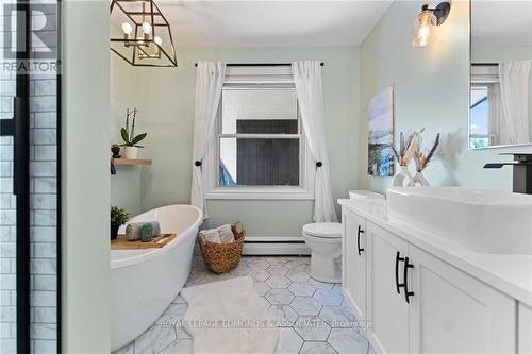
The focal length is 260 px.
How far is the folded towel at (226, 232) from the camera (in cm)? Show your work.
Endpoints: (223, 225), (228, 243)
Physical span ≈ 20.3 cm
Apparent span = √((228 − 223)² + (243 − 225)²) = 19 px
Depth = focal length × physical span / apparent span = 260 × 20.3 / 19 = 277.8 cm
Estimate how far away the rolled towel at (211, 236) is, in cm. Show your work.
Endpoints: (199, 234), (219, 234)
Physical span ≈ 20.5 cm
Apparent span = 219 − 199 = 20 px
Depth = focal length × physical span / apparent span = 260 × 20.5 / 20 = 266.5 cm
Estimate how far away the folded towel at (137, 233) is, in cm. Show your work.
Endpoints: (125, 232), (160, 229)
Physical span ≈ 26.8 cm
Apparent span = √((160 − 125)² + (232 − 229)²) = 35 px
Depth = focal length × physical span / apparent span = 260 × 26.8 / 35 = 199.1 cm
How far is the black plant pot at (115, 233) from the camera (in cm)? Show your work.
Endpoints: (115, 224), (114, 239)
Physical span ≈ 11.7 cm
Apparent span = √((115 − 114)² + (239 − 224)²) = 15 px
Depth = focal length × physical span / apparent span = 260 × 11.7 / 15 = 202.8 cm
